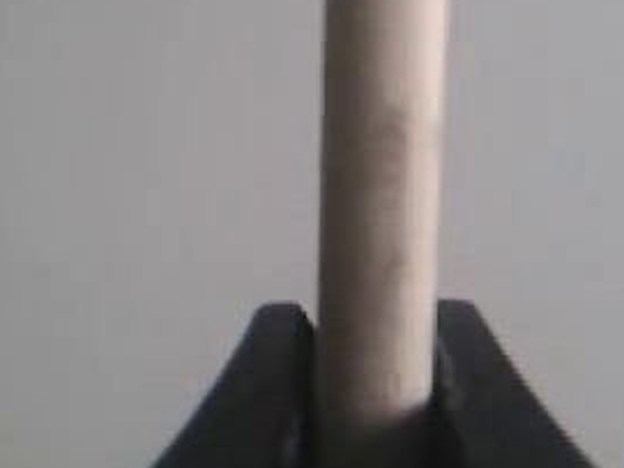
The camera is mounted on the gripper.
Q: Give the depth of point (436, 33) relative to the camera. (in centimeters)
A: About 8.4cm.
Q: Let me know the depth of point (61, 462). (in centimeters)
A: Somewhere near 69.6cm.
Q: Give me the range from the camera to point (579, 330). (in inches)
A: About 22.7in from the camera.
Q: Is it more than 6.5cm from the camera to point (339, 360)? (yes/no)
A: yes
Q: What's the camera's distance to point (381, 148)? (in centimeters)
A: Maybe 8.5cm.
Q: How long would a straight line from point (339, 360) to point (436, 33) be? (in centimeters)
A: I get 2.8cm.
